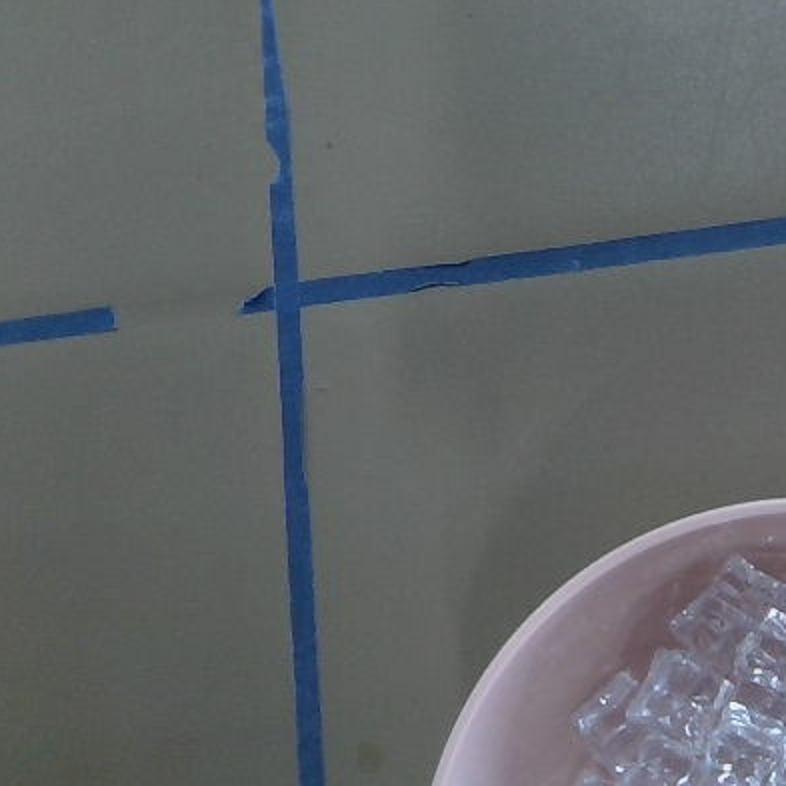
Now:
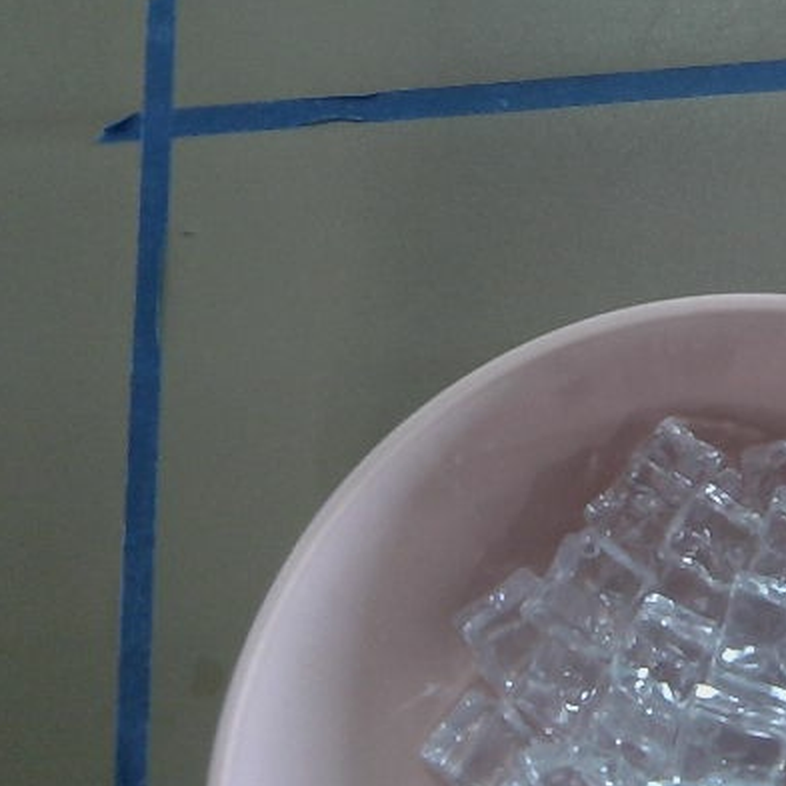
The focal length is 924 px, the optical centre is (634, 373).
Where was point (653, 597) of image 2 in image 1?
[731, 706]
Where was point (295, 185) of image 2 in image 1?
[406, 343]
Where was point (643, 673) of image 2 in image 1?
[727, 767]
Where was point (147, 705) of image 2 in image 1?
[322, 781]
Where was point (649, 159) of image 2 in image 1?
[702, 306]
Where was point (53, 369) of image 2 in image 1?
[221, 508]
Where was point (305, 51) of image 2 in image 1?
[405, 226]
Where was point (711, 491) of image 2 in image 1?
[772, 615]
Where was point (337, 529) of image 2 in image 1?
[493, 689]
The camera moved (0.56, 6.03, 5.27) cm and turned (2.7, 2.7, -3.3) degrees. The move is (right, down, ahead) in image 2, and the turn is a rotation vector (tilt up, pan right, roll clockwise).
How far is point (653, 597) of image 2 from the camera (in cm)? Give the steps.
In image 1: (731, 706)
Lens distortion: small
Corrected for the turn = (731, 706) rotated by (-2.7, -2.7, 3.3) degrees = (668, 759)
Shift in y = 759 - 597 = 162 px
Pixels from centre = 759 - 373 = 386 px
Depth = (focal length · move down - pixels from centre · move ahead) / shift = (924 · 6.03 - 386 · 5.27) / 162 = (5571.72 - 2034.22) / 162 = 3537.5 / 162 = 21.8 cm
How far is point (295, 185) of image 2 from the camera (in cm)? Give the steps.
In image 1: (406, 343)
Lens distortion: small
Corrected for the turn = (406, 343) rotated by (-2.7, -2.7, 3.3) degrees = (360, 372)
Shift in y = 372 - 185 = 187 px
Pixels from centre = 372 - 373 = -1 px
Depth = (focal length · move down - pixels from centre · move ahead) / shift = (924 · 6.03 - (-1) · 5.27) / 187 = (5571.72 - (-5.27)) / 187 = 5576.99 / 187 = 29.8 cm
